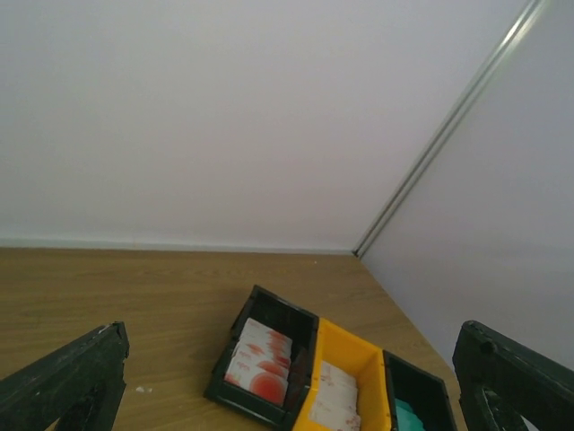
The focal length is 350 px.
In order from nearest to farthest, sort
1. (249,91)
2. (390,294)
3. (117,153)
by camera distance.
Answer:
(117,153) < (249,91) < (390,294)

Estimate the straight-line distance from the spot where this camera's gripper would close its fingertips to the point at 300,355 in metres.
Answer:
0.48

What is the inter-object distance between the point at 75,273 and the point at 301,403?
1.239ft

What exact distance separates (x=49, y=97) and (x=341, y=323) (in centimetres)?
61.9

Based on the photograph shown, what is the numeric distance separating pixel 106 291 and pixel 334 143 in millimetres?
498

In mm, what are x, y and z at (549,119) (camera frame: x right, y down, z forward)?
(537, -202, 708)

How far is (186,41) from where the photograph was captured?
470 millimetres

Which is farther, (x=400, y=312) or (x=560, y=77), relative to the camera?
(x=400, y=312)

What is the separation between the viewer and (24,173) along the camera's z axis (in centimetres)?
48.1

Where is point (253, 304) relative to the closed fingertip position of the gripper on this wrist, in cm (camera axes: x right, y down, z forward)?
(-5.0, 9.7, 44.6)

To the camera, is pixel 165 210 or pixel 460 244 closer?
pixel 165 210

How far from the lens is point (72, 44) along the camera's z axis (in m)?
0.41

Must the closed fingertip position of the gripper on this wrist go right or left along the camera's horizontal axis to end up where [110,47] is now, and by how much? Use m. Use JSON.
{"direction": "left", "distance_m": 0.219}

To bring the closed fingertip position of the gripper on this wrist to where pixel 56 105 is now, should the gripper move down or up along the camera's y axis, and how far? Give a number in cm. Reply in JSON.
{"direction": "up", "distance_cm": 18.0}

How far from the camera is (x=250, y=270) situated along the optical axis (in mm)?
724

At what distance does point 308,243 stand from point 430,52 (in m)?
0.50

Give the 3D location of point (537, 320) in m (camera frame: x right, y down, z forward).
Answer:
(0.506, 0.202, 0.699)

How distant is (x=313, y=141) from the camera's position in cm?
69.3

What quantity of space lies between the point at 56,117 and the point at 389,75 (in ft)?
1.86

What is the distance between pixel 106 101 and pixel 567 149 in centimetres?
82.2

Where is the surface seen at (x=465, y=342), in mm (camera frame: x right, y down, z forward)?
(46, 31, 89)

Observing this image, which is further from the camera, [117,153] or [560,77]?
[560,77]

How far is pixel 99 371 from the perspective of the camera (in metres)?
0.08

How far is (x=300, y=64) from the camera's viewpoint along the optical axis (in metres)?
0.57

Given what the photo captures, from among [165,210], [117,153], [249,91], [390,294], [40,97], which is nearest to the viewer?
[40,97]

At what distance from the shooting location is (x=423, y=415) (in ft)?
1.89

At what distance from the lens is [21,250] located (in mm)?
513
